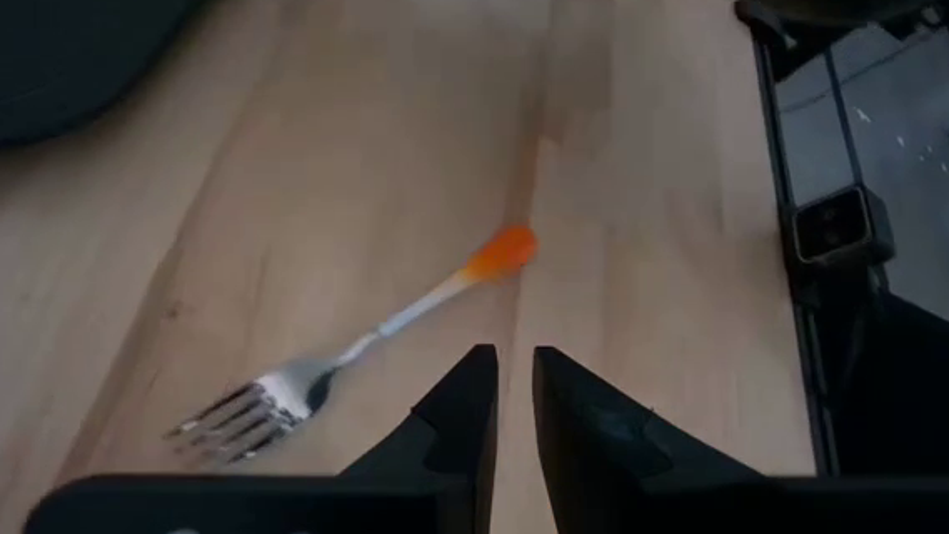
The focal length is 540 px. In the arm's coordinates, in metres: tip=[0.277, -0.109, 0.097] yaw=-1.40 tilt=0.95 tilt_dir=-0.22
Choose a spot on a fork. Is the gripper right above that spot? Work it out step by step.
Fork: at (264, 409)
Spot straight below the gripper: (357, 464)
Offset right in the picture ≈ -0.035 m
Offset up in the picture ≈ 0.015 m
Picture right, in the arm's axes = (cos(yaw), sin(yaw)) = (cos(-1.40), sin(-1.40)) = (0.170, -0.985)
Picture up, in the arm's axes = (-sin(yaw), cos(yaw)) = (0.985, 0.170)
Move = offset right × picture right + offset up × picture up = -0.035 × (0.170, -0.985) + 0.015 × (0.985, 0.170) = (0.009, 0.037) m
New position = tip + move = (0.277, -0.109) + (0.009, 0.037) = (0.286, -0.072) m
Length of the move = √(0.009² + 0.037²) = 0.038 m
Lined up (within 0.02 m)? 0.038 ≥ 0.02, so no
